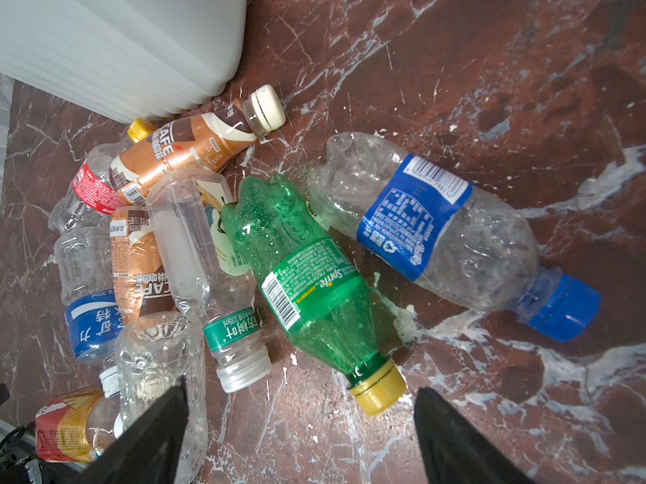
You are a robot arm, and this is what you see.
If someone assumed the yellow cap near (378, 392) was exactly as large as the green bottle near (313, 288), would they overestimate or underestimate the size of the yellow cap near (378, 392)?

overestimate

If things can only be pushed leftward in the camera's view, which of the blue cap near (567, 315) or the green bottle near (313, 288) should be pushed to widen the gap between them?

the green bottle

If the blue cap near (567, 315) and the green bottle near (313, 288) were accidentally swapped, on which side of the green bottle near (313, 288) would the blue cap near (567, 315) then be, right or left?

left

Would a line sliding down from the top of the photo reach the yellow cap near (378, 392) before the blue cap near (567, 315)?

no

If you resized a life-size image of the yellow cap near (378, 392) to match the actual dimensions of the green bottle near (313, 288), would you be enlarging it?

yes

